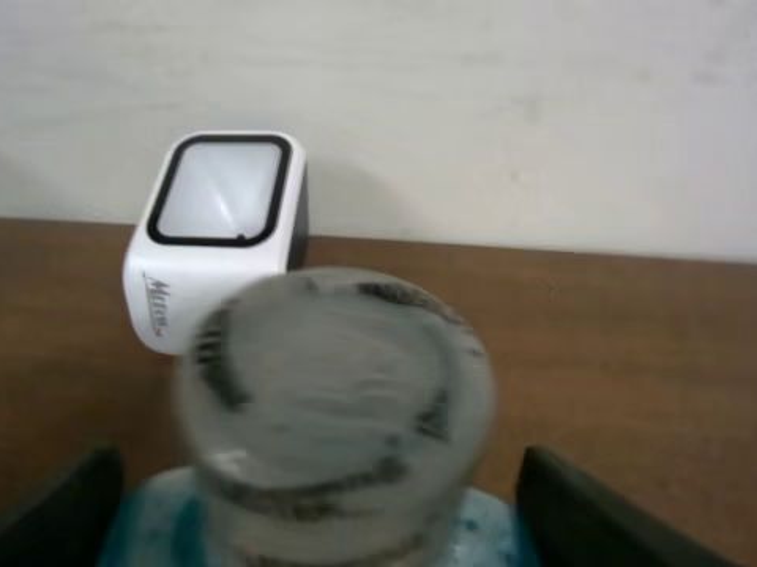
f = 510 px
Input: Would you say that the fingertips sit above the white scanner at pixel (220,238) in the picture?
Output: no
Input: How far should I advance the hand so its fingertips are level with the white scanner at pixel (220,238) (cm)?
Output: 18.4
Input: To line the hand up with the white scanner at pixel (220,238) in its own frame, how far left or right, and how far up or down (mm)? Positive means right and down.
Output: (-53, 20)
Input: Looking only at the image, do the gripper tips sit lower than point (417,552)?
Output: no
